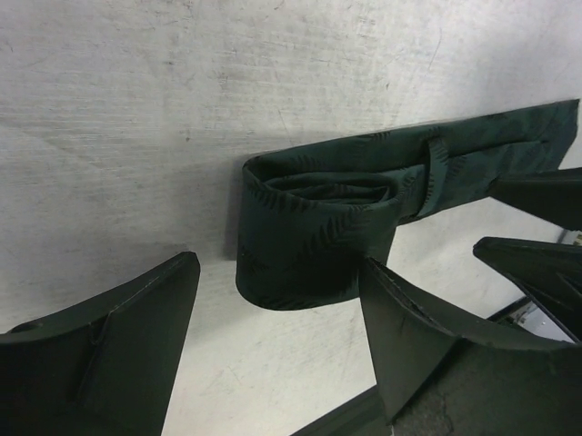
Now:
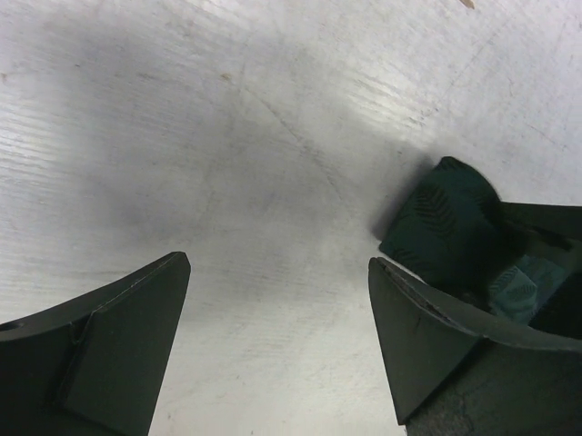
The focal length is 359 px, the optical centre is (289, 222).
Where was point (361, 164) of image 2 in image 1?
[104, 102]
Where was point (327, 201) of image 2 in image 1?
[76, 178]
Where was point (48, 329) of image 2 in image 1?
on the gripper
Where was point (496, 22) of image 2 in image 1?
out of view
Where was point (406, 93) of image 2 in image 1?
out of view
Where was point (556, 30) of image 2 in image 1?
out of view
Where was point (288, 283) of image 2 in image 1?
hidden
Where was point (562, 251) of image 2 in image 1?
moved
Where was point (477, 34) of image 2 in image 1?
out of view
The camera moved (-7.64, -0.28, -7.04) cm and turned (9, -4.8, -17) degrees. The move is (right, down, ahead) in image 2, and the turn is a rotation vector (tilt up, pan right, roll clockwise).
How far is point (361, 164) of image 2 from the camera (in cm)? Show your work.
Same point in image 1: (104, 102)
Lens distortion: small
With the camera's turn undone = (104, 102) rotated by (-9, 4.8, 17) degrees = (179, 124)
Shift in x = 179 - 361 = -182 px
Pixels from centre = 179 - 289 = -110 px
Depth = (focal length * move right - pixels from centre * move ahead) / shift = (359 * (-7.64) - (-110) * (-7.04)) / (-182) = (-2742.76 - 774.4) / (-182) = -3517.16 / (-182) = 19.3 cm
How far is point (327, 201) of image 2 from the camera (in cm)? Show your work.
Same point in image 1: (76, 178)
Lens distortion: small
With the camera's turn undone = (76, 178) rotated by (-9, 4.8, 17) degrees = (130, 182)
Shift in x = 130 - 327 = -197 px
Pixels from centre = 130 - 289 = -159 px
Depth = (focal length * move right - pixels from centre * move ahead) / shift = (359 * (-7.64) - (-159) * (-7.04)) / (-197) = (-2742.76 - 1119.36) / (-197) = -3862.12 / (-197) = 19.6 cm
